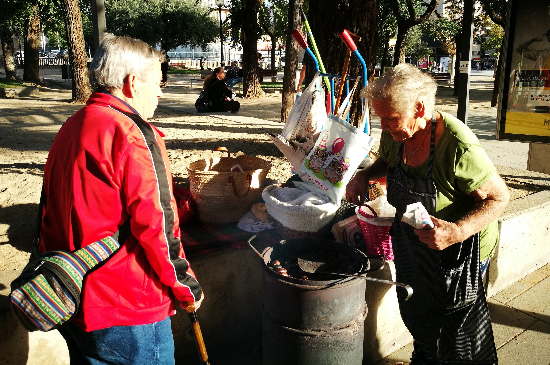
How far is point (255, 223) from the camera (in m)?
3.199
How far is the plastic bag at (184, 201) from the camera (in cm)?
328.9
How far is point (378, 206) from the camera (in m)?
2.791
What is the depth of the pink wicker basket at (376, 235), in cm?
279.1
